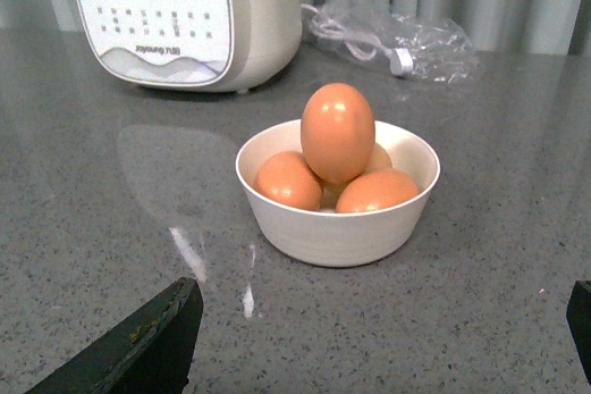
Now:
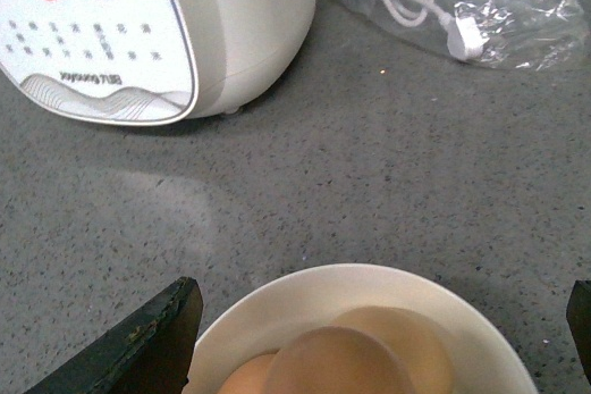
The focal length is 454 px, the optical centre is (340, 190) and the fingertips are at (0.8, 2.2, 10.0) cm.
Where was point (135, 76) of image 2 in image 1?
[190, 49]
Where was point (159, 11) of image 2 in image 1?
[218, 5]
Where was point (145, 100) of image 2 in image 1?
[193, 67]
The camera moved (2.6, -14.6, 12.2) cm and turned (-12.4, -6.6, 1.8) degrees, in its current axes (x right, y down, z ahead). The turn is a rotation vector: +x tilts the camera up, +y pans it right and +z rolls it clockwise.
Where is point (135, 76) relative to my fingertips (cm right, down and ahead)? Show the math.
In image 1: (190, 49)
Lens distortion: small
Without the rotation = (190, 49) rotated by (12.4, 6.6, -1.8) degrees = (229, -57)
Shift in y = -57 - 76 = -133 px
Pixels from centre = -57 - 190 = -247 px
Depth = (focal length · move down - pixels from centre · move ahead) / shift = (454 · (-14.6) - (-247) · 12.2) / (-133) = (-6628.4 - (-3013.4)) / (-133) = -3615 / (-133) = 27.2 cm
Right of the camera = (x - centre x) · depth / focal length = (135 - 340) · 27.2 / 454 = -12.3 cm
Down from the camera = (y - centre y) · depth / focal length = (76 - 190) · 27.2 / 454 = -6.8 cm
From the fingertips = (right, down, depth) - fingertips = (-12.3, -6.8, 27.2) - (0.8, 2.2, 10.0) = (-13.1, -9.0, 17.2) cm
Between the fingers? no
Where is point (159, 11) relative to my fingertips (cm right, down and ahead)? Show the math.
In image 1: (218, 5)
Lens distortion: small
Without the rotation = (218, 5) rotated by (12.4, 6.6, -1.8) degrees = (254, -112)
Shift in y = -112 - 11 = -123 px
Pixels from centre = -112 - 190 = -302 px
Depth = (focal length · move down - pixels from centre · move ahead) / shift = (454 · (-14.6) - (-302) · 12.2) / (-123) = (-6628.4 - (-3684.4)) / (-123) = -2944 / (-123) = 23.9 cm
Right of the camera ≈ -9.7 cm
Down from the camera ≈ -9.6 cm
From the fingertips = (right, down, depth) - fingertips = (-9.7, -9.6, 23.9) - (0.8, 2.2, 10.0) = (-10.5, -11.8, 13.9) cm
Between the fingers? no
